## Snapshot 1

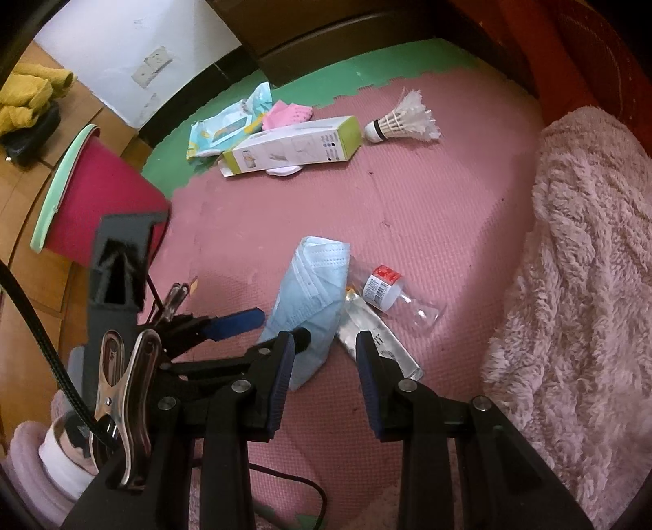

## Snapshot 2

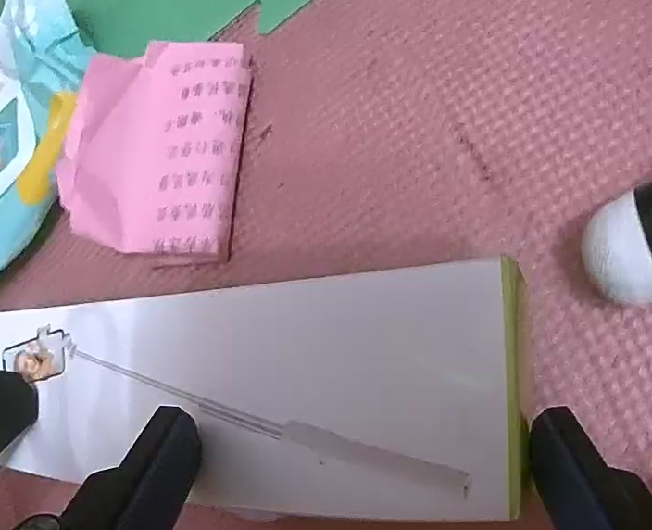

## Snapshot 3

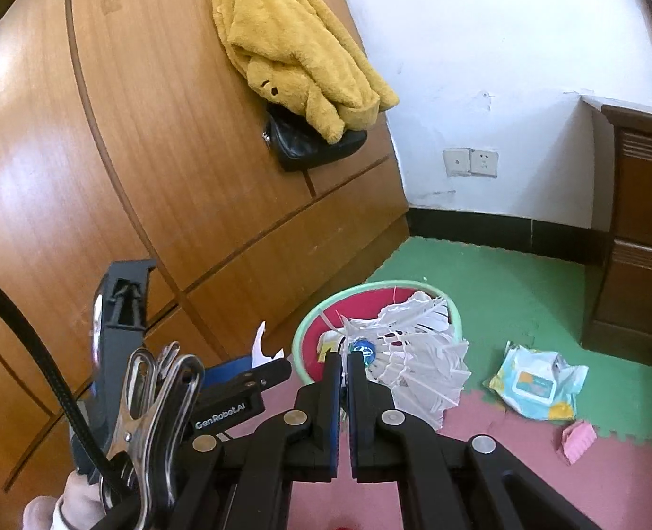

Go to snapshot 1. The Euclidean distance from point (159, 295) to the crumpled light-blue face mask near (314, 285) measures 31.4cm.
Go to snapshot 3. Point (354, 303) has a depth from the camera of 51.3cm.
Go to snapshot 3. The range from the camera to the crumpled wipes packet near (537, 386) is 42.0cm.
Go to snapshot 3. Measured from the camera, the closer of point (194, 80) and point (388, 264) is point (194, 80).
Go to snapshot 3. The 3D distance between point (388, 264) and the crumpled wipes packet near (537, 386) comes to 65.4cm.
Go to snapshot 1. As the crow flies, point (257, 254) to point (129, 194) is 27.9cm.
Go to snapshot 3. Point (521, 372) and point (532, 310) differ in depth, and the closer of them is point (521, 372).
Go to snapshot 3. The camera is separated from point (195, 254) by 53.6cm.
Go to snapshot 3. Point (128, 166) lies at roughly 41.1cm from the camera.
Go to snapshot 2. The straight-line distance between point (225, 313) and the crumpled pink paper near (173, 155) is 8.5cm.
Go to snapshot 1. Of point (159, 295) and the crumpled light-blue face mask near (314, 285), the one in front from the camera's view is the crumpled light-blue face mask near (314, 285).
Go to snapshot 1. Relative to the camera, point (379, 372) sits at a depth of 8.7cm.
